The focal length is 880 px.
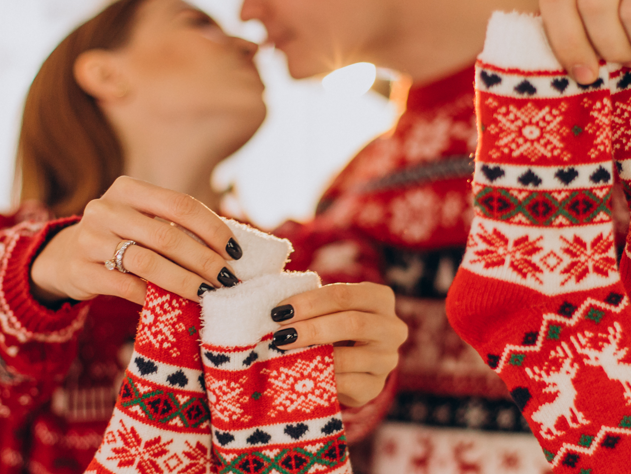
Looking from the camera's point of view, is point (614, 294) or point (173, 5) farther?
point (173, 5)

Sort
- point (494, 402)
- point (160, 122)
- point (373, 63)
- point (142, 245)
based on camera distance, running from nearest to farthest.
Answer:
point (142, 245), point (160, 122), point (494, 402), point (373, 63)

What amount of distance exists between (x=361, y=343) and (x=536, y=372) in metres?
0.13

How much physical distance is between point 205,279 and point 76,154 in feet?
0.91

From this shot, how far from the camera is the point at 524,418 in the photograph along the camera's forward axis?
73 cm

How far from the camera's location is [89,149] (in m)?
0.79

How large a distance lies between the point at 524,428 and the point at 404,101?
0.43 metres

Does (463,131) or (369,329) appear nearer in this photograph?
(369,329)

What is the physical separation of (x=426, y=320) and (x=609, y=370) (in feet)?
1.07

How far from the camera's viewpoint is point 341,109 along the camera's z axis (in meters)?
2.57

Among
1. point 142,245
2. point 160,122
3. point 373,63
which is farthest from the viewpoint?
point 373,63

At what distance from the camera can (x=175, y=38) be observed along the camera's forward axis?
81 centimetres

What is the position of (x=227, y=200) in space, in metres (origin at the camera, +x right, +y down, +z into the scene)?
(-0.09, -0.04, 0.91)

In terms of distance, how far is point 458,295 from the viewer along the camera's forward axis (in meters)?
0.67

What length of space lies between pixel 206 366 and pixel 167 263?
7 centimetres

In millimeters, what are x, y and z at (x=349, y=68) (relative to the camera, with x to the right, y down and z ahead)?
(44, -208, 1112)

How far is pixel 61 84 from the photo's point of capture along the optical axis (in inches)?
32.5

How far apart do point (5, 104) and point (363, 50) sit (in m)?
2.29

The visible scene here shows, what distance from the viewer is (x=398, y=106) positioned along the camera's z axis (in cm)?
114

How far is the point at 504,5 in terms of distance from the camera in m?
1.05

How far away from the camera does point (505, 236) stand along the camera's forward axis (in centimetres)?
64

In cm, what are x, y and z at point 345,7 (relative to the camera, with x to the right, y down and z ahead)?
(4, -26, 104)
